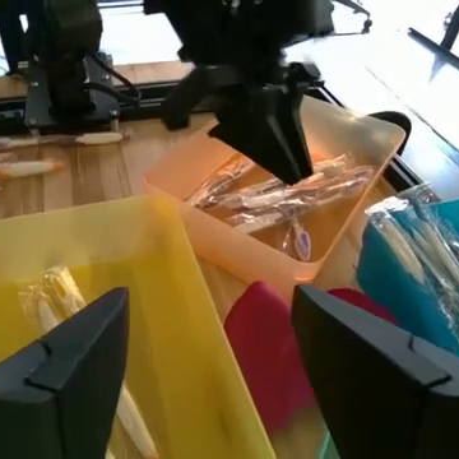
TCP lateral offset to the orange bin seen at column 274, row 193 (millimetres):
92 to the right
the orange bin seen at column 274, row 193 offset from the fingertips along pointing direction (millimetres):
335
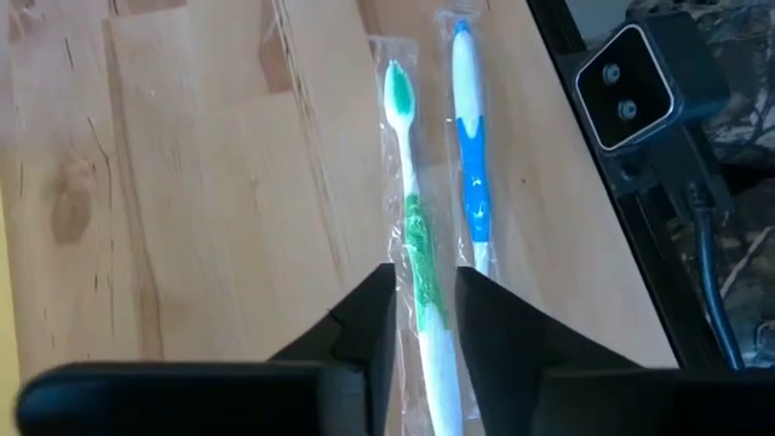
TCP lateral offset to the blue toothbrush seen at column 470, row 158 (millimetres):
27 to the right
the blue toothbrush seen at column 470, row 158 offset from the fingertips along pointing direction (millimetres):
87
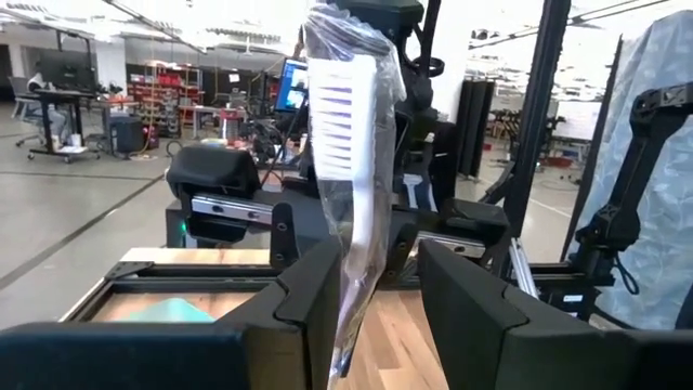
TCP lateral offset to the held toothbrush seen at column 352, row 163 (millimetres):
9 to the left
the held toothbrush seen at column 352, row 163 offset from the fingertips along pointing direction (millimetres):
24
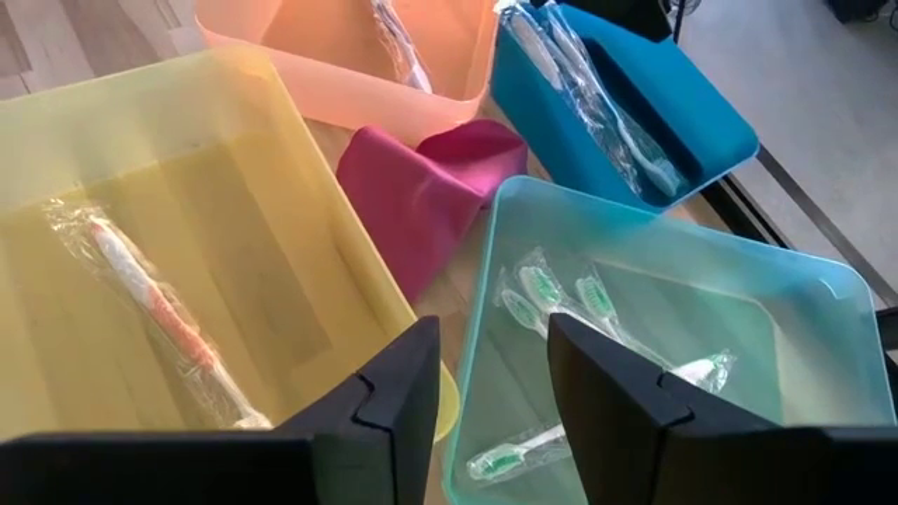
TCP lateral offset to the orange accent seen at column 155, row 303 (millimetres):
183 to the left
the orange accent seen at column 155, row 303 offset from the fingertips along pointing direction (millimetres):
133
